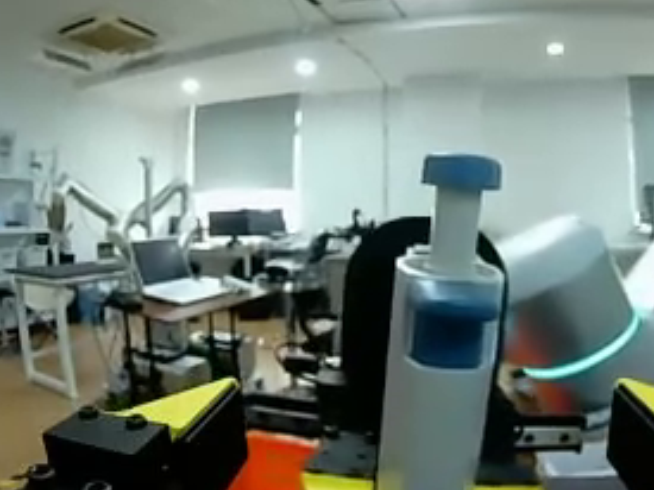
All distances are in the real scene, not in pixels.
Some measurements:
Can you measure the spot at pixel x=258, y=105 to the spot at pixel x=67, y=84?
That's roughly 2226 mm.
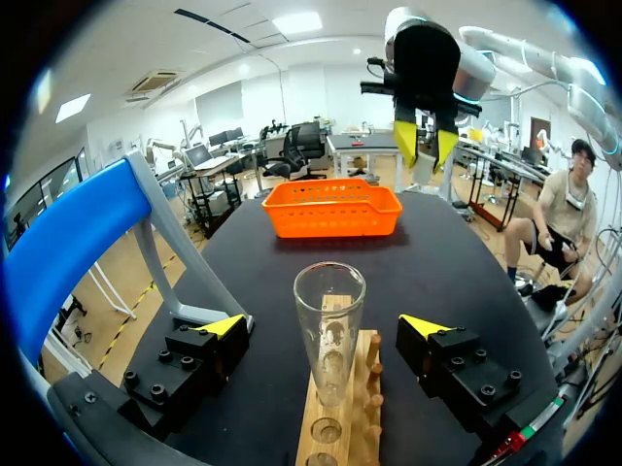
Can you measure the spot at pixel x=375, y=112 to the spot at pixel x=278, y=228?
That's roughly 5036 mm.
